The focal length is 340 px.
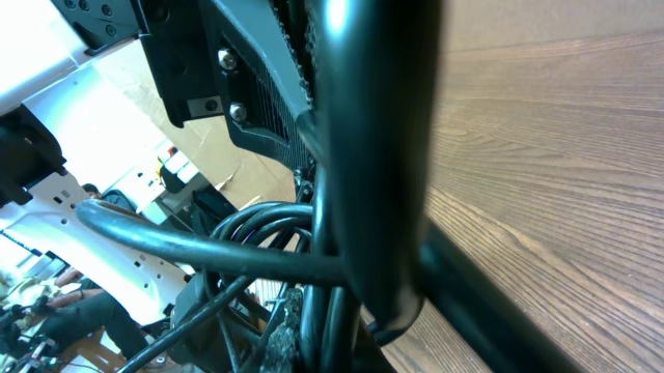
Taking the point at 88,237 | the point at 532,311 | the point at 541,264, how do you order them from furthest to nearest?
the point at 88,237 → the point at 541,264 → the point at 532,311

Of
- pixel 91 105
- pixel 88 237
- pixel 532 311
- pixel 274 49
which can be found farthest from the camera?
pixel 91 105

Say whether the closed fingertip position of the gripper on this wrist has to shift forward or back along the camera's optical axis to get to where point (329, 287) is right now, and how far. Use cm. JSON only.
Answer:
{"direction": "back", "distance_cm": 3.2}

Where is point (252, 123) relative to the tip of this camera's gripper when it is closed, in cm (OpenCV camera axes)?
(-2.9, -5.8, 3.4)

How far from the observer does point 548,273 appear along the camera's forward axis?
326mm

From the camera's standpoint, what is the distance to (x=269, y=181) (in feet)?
3.281

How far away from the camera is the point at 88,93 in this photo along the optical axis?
111.07 inches

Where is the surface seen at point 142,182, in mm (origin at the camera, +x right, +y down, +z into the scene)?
(-1735, -20, 3115)

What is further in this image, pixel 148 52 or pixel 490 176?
pixel 490 176

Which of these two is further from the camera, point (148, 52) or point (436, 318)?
point (436, 318)

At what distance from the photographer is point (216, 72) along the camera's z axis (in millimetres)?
122

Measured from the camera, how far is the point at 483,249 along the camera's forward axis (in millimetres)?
393

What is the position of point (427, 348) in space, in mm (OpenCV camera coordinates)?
(102, 169, 346)

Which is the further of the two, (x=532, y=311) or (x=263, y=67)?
(x=532, y=311)

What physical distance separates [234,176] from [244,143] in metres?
0.866

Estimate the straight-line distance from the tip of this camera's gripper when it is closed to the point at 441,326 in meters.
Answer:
0.308

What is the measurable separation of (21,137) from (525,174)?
1.863ft

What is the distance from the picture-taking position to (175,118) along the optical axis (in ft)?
0.494

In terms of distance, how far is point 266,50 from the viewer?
9.2 cm

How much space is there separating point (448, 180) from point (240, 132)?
0.450 meters

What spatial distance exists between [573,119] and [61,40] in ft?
1.835

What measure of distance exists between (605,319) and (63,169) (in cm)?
52.7

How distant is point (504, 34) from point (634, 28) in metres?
0.249

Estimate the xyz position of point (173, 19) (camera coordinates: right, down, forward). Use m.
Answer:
(-0.056, -0.060, 0.120)

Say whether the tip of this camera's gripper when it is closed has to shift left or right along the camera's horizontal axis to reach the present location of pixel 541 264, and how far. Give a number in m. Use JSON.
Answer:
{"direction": "right", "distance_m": 0.213}

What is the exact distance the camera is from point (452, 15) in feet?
2.667

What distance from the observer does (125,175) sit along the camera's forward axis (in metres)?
3.066
